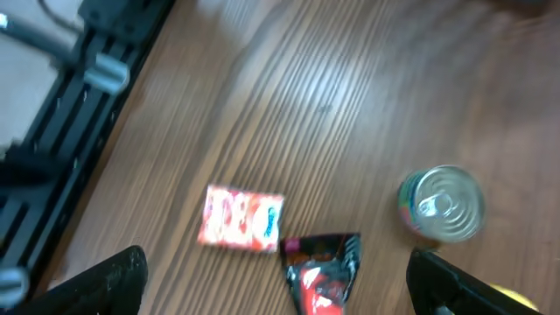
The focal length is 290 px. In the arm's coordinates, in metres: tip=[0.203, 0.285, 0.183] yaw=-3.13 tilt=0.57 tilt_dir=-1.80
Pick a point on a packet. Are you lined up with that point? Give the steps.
Packet: pixel (241, 213)
Going straight down, the gripper lands at: (250, 217)
Gap right in the picture ≈ -0.008 m
Gap up in the picture ≈ 0.004 m
Picture right, in the arm's axes = (cos(yaw), sin(yaw)) = (cos(-3.13), sin(-3.13)) = (-1.000, -0.012)
Picture up, in the arm's axes = (-sin(yaw), cos(yaw)) = (0.012, -1.000)
Move = gap right × picture right + gap up × picture up = -0.008 × (-1.000, -0.012) + 0.004 × (0.012, -1.000) = (0.008, -0.004) m
Goal = tip + move = (0.203, 0.285) + (0.008, -0.004) = (0.211, 0.281) m
Distance to move = √(0.008² + (-0.004)²) = 0.009 m
Lined up (within 0.02 m)? 0.009 < 0.02, so yes
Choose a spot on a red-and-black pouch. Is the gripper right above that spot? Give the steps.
Red-and-black pouch: pixel (321, 256)
Going straight down, the gripper lands at: (250, 217)
Gap right in the picture ≈ 0.070 m
Gap up in the picture ≈ -0.040 m
Picture right, in the arm's axes = (cos(yaw), sin(yaw)) = (cos(-3.13), sin(-3.13)) = (-1.000, -0.012)
Picture up, in the arm's axes = (-sin(yaw), cos(yaw)) = (0.012, -1.000)
Move = gap right × picture right + gap up × picture up = 0.070 × (-1.000, -0.012) + (-0.040) × (0.012, -1.000) = (-0.070, 0.039) m
Goal = tip + move = (0.203, 0.285) + (-0.070, 0.039) = (0.133, 0.324) m
Distance to move = √((-0.070)² + 0.039²) = 0.080 m
Lined up (within 0.02 m)? 0.080 ≥ 0.02, so no
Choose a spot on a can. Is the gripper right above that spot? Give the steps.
Can: pixel (440, 197)
Going straight down, the gripper lands at: (250, 217)
Gap right in the picture ≈ 0.187 m
Gap up in the picture ≈ 0.018 m
Picture right, in the arm's axes = (cos(yaw), sin(yaw)) = (cos(-3.13), sin(-3.13)) = (-1.000, -0.012)
Picture up, in the arm's axes = (-sin(yaw), cos(yaw)) = (0.012, -1.000)
Move = gap right × picture right + gap up × picture up = 0.187 × (-1.000, -0.012) + 0.018 × (0.012, -1.000) = (-0.187, -0.020) m
Goal = tip + move = (0.203, 0.285) + (-0.187, -0.020) = (0.016, 0.265) m
Distance to move = √((-0.187)² + (-0.020)²) = 0.188 m
Lined up (within 0.02 m)? 0.188 ≥ 0.02, so no
